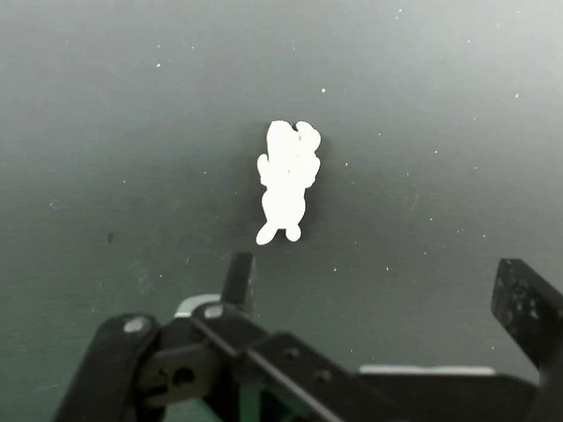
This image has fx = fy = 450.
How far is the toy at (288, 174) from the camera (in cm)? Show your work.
True size ≈ 9.4 cm
Opposite edges: (288, 239), (289, 124)
Size in pixels = √((289 - 288)² + (239 - 124)²) = 115 px
Depth = focal length · true size / size in pixels = 450 · 9.4 / 115 = 36.8 cm
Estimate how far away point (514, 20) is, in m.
0.320
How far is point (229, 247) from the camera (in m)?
0.389
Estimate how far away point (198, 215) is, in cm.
37.7
